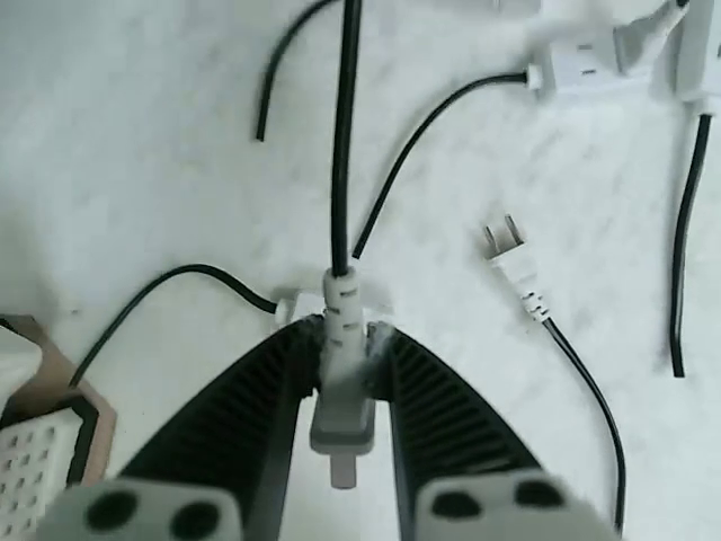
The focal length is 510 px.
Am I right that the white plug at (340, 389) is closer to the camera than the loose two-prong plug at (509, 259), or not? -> Yes
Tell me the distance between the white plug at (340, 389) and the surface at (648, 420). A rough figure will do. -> Around 201 mm, point to point.
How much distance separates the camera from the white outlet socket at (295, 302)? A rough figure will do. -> Close to 252 mm.
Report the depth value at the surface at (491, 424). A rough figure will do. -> Maybe 96 mm.
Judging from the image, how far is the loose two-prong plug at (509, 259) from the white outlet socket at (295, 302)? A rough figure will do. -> The distance is about 107 mm.
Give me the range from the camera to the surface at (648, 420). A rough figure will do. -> Estimated at 253 mm.
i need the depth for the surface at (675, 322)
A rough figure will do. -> Looks like 250 mm.
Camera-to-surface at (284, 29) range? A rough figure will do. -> It's roughly 257 mm from the lens.
